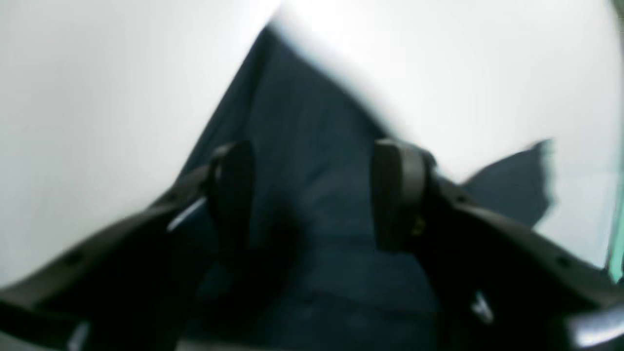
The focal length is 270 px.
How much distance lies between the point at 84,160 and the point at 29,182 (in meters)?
0.021

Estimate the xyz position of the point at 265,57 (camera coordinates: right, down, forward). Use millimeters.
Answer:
(-31, -73, 159)

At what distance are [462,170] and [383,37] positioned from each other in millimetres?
147

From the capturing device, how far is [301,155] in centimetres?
18.2

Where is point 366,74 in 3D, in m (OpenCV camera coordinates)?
(0.036, -0.076, 0.194)

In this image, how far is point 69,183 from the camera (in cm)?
11.8

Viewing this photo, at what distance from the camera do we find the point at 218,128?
14.7cm

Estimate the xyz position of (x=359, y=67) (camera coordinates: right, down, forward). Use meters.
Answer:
(0.030, -0.080, 0.191)

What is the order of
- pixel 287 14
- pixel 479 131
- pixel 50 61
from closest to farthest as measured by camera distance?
pixel 50 61 < pixel 287 14 < pixel 479 131

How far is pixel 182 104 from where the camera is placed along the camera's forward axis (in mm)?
137

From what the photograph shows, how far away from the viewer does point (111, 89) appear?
0.122 metres

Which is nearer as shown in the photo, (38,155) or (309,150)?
(38,155)

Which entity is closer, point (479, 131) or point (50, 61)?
point (50, 61)

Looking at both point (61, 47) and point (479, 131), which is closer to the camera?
point (61, 47)

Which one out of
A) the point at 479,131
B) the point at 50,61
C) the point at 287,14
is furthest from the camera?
the point at 479,131

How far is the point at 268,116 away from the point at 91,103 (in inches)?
3.44

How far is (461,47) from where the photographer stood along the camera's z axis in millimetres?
245

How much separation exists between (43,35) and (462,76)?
11.43 inches

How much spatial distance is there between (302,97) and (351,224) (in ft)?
0.311

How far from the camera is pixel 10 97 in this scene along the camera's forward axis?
0.106 m

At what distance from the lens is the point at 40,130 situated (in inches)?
4.38

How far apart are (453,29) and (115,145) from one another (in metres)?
0.275

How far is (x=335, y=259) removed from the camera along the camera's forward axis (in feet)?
0.617
